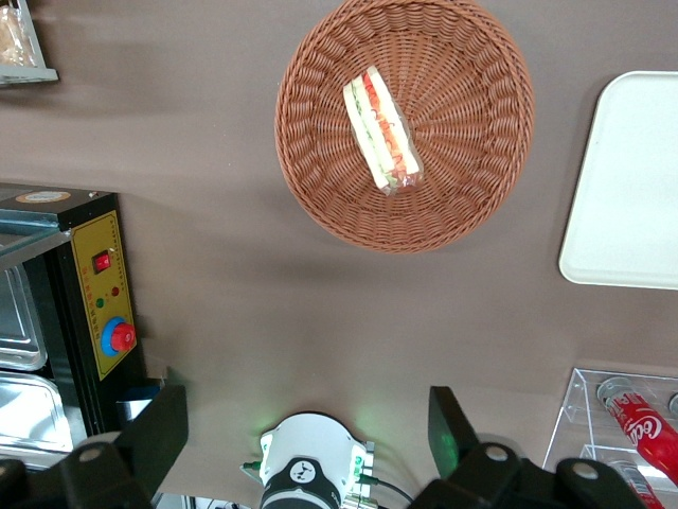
range to the round reddish-brown wicker basket at (466, 127): 0.499 metres.
the round reddish-brown wicker basket at (466, 127) left/right from fingers: Right: 0.166 metres.
the sandwich at (381, 129) left or right of hand: Right.
gripper-frame up/down to the round reddish-brown wicker basket at (466, 127): Up: 0.155 metres.
the sandwich at (381, 129) forward separation from fingertips along the approach axis: 0.299 metres.
